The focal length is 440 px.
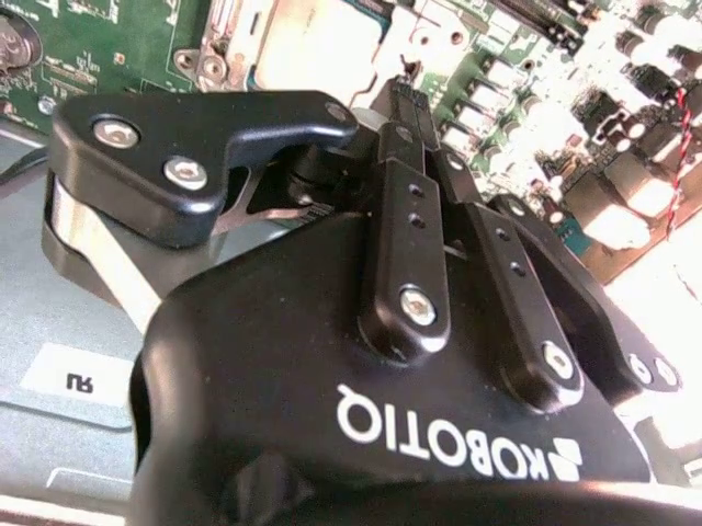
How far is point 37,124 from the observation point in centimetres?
19.9

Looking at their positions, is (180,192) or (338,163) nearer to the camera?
(180,192)

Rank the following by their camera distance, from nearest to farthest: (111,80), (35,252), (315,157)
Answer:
(315,157) < (35,252) < (111,80)

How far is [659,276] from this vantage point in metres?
0.186

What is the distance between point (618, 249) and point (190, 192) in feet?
0.652

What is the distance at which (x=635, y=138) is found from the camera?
0.599ft

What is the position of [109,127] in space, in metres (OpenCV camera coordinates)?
(-0.039, -0.022, 0.070)

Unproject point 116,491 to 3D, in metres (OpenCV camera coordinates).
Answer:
(-0.066, 0.065, 0.122)

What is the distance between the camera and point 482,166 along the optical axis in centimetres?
20.6

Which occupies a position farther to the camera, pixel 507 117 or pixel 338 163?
pixel 507 117

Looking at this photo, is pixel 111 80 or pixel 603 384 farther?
pixel 111 80

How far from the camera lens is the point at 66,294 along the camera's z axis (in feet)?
0.517

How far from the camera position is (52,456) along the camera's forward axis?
4.80 inches

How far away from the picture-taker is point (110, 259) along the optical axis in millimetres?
71

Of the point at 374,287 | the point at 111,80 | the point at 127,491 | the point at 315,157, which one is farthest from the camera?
the point at 111,80

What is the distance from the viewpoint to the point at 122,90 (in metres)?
0.187

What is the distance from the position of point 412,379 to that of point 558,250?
0.066 metres

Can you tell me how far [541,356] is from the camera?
67mm

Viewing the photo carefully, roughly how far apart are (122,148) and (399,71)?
0.429ft

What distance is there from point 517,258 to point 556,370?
0.028 meters

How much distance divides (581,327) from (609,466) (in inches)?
1.38

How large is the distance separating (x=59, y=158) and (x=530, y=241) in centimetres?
9.6

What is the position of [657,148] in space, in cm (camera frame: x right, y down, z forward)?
(13.1, -4.9, 18.4)
